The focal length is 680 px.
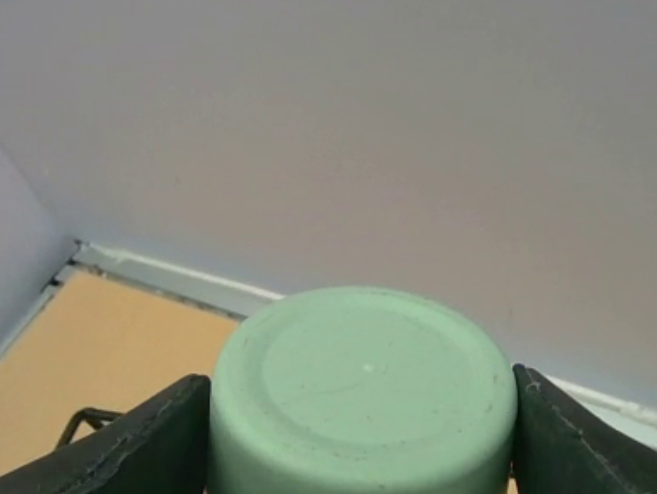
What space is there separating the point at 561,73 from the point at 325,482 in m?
0.29

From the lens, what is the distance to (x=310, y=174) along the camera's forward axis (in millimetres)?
501

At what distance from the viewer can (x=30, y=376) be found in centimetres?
65.5

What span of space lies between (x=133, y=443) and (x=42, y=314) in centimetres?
65.6

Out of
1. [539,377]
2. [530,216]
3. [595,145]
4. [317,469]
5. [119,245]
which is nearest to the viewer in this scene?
[317,469]

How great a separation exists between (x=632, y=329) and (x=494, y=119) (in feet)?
0.63

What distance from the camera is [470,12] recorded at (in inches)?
13.23

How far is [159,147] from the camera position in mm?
569

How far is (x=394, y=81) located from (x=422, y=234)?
5.28 inches

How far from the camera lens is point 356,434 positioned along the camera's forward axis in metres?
0.11

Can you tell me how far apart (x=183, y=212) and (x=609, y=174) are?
0.39 m

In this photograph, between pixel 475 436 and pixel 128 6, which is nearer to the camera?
pixel 475 436

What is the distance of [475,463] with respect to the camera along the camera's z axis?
0.11m

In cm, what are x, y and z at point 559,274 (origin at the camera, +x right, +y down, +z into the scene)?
(15.8, 1.9, 45.2)

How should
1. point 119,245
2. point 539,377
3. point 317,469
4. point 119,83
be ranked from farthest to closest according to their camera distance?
point 119,245
point 119,83
point 539,377
point 317,469

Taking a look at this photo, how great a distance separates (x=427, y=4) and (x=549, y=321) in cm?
25.9

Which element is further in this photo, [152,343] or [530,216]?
[152,343]

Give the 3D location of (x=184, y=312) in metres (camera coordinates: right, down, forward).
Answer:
(-0.138, 0.064, 0.670)

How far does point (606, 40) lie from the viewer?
31.0 cm

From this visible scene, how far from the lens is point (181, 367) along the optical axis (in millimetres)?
627

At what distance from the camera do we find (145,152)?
58.6 cm

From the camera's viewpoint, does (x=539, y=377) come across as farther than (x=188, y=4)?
No

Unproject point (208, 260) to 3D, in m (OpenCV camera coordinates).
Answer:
(-0.116, 0.014, 0.682)
